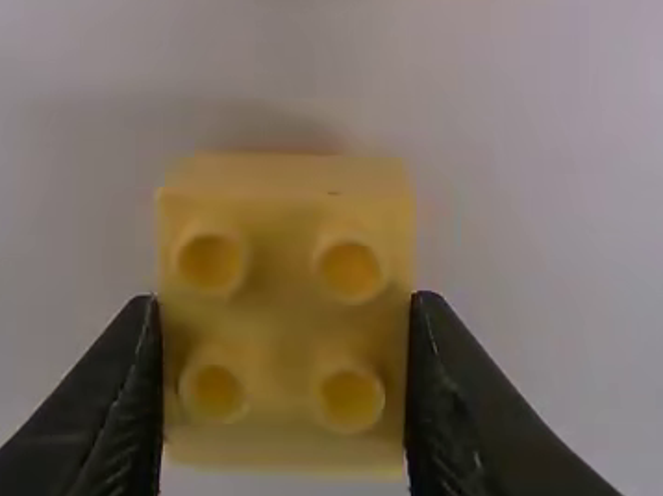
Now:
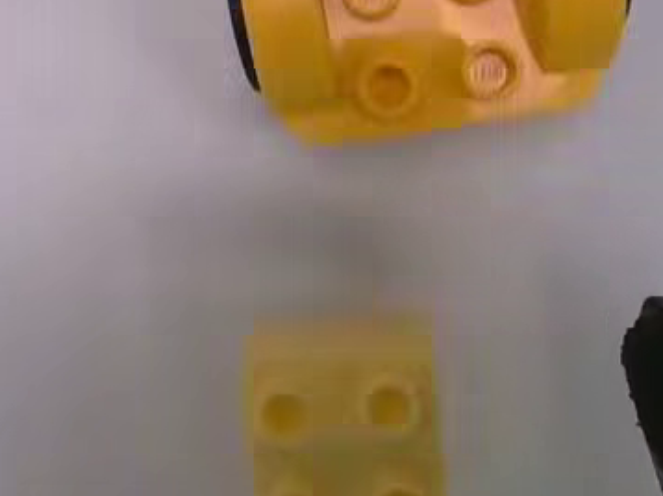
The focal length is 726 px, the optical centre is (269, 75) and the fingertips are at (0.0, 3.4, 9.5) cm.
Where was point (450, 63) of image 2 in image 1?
out of view
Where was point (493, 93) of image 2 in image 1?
out of view
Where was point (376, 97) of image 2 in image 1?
out of view
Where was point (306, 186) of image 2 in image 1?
out of view
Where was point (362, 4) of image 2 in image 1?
out of view
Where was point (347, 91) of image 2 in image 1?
out of view
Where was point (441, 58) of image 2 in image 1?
out of view
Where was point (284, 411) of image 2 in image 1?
[211, 258]
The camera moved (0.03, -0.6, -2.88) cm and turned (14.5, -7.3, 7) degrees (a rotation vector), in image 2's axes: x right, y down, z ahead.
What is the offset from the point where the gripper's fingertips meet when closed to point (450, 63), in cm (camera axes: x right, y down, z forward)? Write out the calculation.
Match in image 1: out of view, so can't triangulate
Depth by eye ≈ 11.3 cm
Right of the camera = (x - centre x) · depth / focal length = (450 - 269) · 11.3 / 726 = 2.8 cm
Down from the camera = (y - centre y) · depth / focal length = (63 - 75) · 11.3 / 726 = -0.2 cm
From the fingertips = (right, down, depth) - fingertips = (2.8, -0.2, 11.3) - (0.0, 3.4, 9.5) = (2.8, -3.6, 1.8) cm
If I closed now, would that point be between the fingertips? no
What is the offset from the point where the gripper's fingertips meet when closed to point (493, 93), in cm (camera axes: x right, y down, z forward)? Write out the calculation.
Match in image 1: out of view, so can't triangulate
Depth by eye ≈ 11.2 cm
Right of the camera = (x - centre x) · depth / focal length = (493 - 269) · 11.2 / 726 = 3.5 cm
Down from the camera = (y - centre y) · depth / focal length = (93 - 75) · 11.2 / 726 = 0.3 cm
From the fingertips = (right, down, depth) - fingertips = (3.5, 0.3, 11.2) - (0.0, 3.4, 9.5) = (3.5, -3.1, 1.7) cm
If I closed now, would that point be between the fingertips? no
